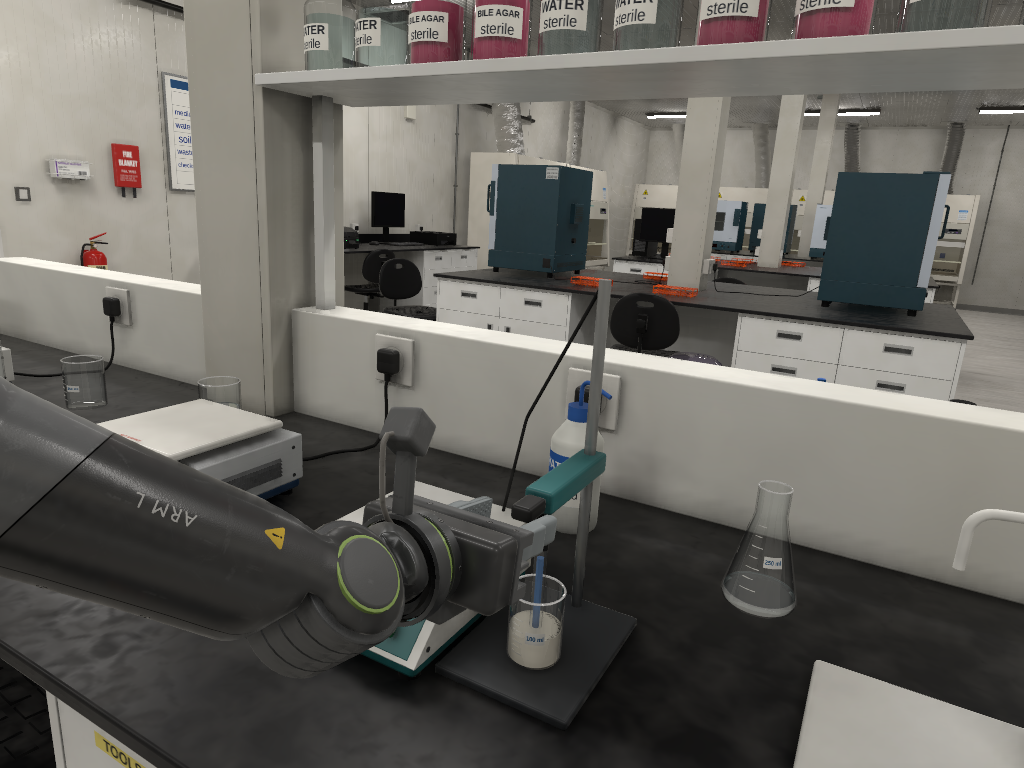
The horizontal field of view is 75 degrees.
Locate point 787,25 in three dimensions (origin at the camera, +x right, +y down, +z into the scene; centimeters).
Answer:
(254.6, -331.3, 619.1)

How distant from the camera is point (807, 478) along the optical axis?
886mm

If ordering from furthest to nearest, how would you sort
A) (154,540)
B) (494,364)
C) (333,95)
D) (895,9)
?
(895,9) > (333,95) > (494,364) > (154,540)

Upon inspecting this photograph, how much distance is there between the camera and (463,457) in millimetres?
1161

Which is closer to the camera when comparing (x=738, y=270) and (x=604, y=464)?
(x=604, y=464)

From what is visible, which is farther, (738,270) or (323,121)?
(738,270)

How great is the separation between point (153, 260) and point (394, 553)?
5.457 m

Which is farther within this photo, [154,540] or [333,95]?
[333,95]

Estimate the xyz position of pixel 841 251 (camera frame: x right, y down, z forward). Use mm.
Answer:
(1744, -701, 3545)

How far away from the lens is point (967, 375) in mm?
6298

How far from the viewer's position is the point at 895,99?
9370mm

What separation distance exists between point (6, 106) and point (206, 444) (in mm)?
4547

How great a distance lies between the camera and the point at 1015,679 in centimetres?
66.0

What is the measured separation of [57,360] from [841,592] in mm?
1756

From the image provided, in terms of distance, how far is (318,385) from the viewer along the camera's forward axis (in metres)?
1.302

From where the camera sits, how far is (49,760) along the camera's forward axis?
2.995 feet

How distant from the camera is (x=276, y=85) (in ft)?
3.708

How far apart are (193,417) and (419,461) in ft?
1.170

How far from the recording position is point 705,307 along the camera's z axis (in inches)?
136.00

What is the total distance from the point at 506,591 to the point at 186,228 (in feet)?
18.384

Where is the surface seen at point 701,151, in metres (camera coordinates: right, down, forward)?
(1.104, -1.354, 3.903)

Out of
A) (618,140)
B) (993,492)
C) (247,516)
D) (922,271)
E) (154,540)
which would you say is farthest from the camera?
(618,140)

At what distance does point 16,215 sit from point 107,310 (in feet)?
11.696
